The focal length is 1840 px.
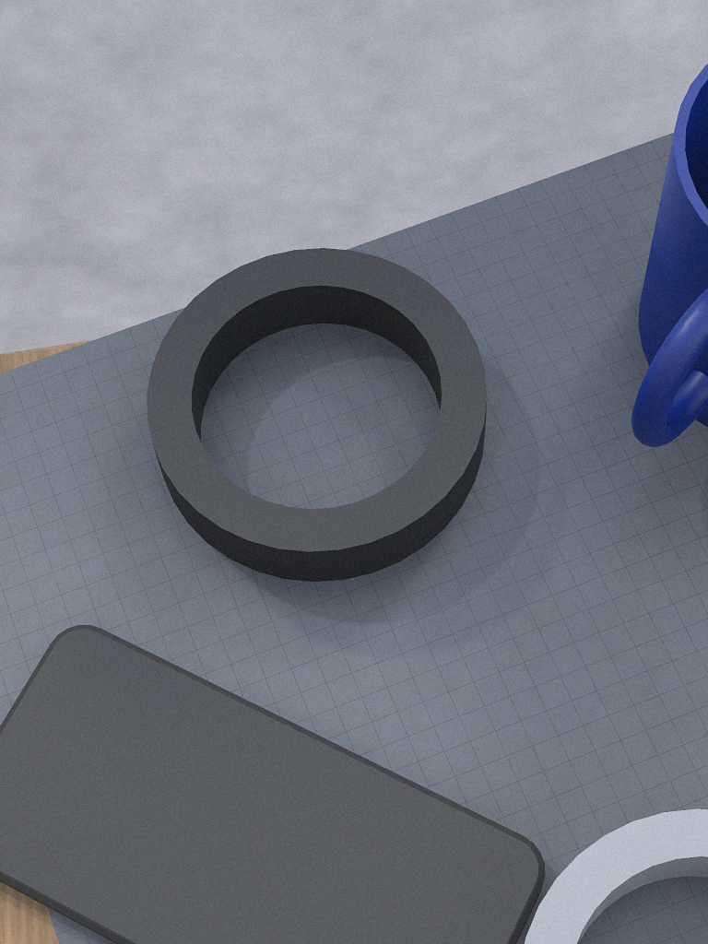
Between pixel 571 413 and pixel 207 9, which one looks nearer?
pixel 571 413

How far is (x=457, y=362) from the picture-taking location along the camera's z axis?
0.561 m

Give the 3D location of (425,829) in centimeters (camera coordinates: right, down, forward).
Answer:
(2.0, 10.0, 51.7)

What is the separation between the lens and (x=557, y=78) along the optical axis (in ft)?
3.362

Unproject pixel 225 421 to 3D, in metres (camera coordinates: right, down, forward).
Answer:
(-0.041, -0.016, 0.582)

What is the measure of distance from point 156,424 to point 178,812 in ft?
0.382

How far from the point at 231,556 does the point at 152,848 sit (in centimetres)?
9.2

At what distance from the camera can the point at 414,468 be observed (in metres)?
0.546

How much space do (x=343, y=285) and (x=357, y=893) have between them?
0.186 metres

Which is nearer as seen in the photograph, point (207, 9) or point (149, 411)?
point (149, 411)

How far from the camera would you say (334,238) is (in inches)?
44.85

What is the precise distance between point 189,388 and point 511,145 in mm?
560

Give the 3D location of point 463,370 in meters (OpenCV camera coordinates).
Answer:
(0.033, -0.031, 0.560)

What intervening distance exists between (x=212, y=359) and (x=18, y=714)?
12.5cm

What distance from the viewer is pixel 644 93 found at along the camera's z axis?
1.050m

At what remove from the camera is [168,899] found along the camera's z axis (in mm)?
512

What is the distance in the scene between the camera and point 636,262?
0.601m

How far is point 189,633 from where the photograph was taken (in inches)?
21.77

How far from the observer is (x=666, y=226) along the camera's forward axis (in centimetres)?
52.5

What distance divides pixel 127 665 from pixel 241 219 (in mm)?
602
